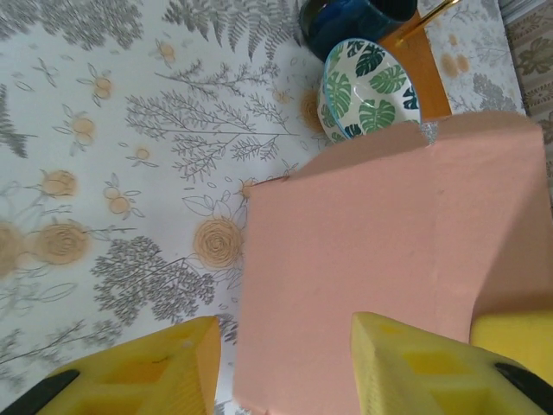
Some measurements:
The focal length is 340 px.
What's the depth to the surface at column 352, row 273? 175mm
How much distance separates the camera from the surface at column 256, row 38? 326mm
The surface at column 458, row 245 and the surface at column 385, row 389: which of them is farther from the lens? the surface at column 458, row 245
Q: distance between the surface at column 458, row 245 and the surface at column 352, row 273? 53mm
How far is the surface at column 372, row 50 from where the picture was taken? 330mm
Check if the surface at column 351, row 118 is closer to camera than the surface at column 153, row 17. no
